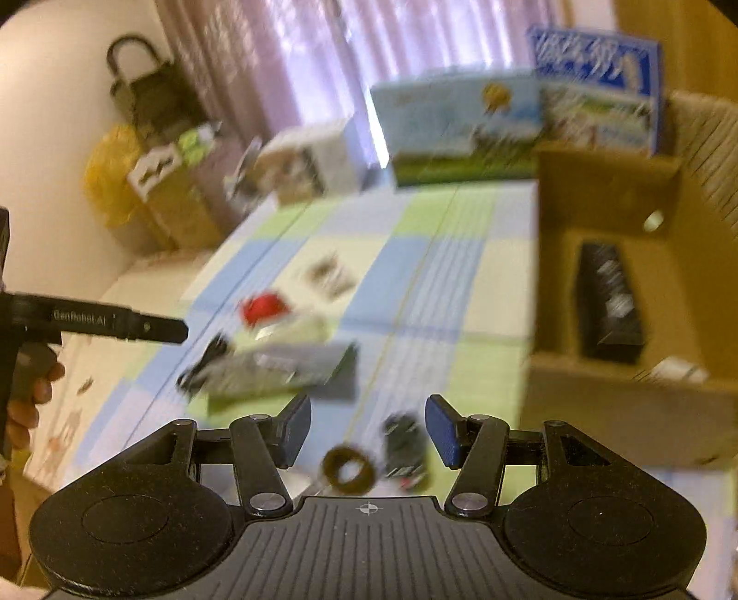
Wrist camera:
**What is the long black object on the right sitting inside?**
An open cardboard box

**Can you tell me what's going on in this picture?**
A black robotic gripper faces a cluttered table with an open box, a brown ring-shaped item and other small things on it, while a hand holds another black device at the left.

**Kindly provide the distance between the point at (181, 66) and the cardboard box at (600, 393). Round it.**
Straight line: 88 inches.

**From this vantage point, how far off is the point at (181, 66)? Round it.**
53 inches, roughly.

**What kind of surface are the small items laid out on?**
They are on a table covered with a blue, green and cream checked cloth.

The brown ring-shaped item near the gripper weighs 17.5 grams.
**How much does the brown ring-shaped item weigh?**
17.5 grams

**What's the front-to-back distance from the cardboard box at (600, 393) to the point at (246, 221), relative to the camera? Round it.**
About 21 inches further away.

